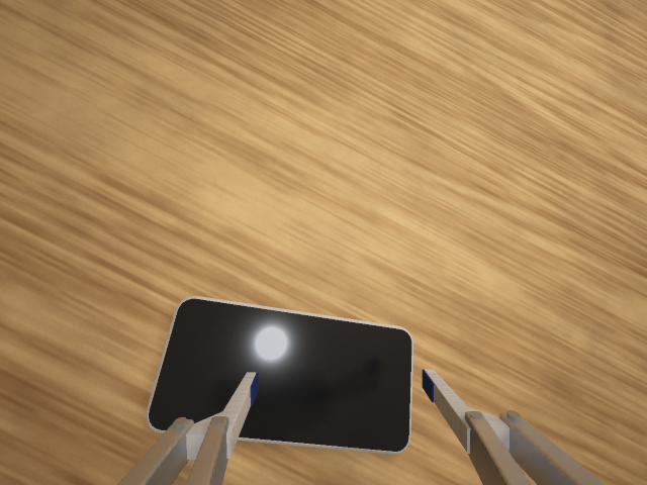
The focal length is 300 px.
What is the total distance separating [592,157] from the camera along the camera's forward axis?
1.005 feet

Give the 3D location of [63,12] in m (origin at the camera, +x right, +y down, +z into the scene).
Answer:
(-0.213, -0.188, 0.244)

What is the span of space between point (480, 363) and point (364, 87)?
25.4 cm

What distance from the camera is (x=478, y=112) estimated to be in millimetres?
295

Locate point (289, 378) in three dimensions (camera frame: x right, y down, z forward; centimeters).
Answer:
(-2.1, 8.5, 18.5)

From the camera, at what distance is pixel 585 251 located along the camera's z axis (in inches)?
10.56

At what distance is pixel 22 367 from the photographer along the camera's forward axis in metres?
0.170

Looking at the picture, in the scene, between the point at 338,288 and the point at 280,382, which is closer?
the point at 280,382

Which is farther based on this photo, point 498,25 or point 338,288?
point 498,25

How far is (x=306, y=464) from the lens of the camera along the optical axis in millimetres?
181

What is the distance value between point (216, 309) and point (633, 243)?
375 millimetres

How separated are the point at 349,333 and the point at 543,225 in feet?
0.681

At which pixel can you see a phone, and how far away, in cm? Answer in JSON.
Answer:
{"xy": [298, 375], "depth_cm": 18.7}

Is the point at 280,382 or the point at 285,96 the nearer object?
the point at 280,382

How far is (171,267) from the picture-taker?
20.0 centimetres

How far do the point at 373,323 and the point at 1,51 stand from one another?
34.3cm

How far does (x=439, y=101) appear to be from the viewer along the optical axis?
0.290 metres

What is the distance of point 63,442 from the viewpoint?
0.163 metres
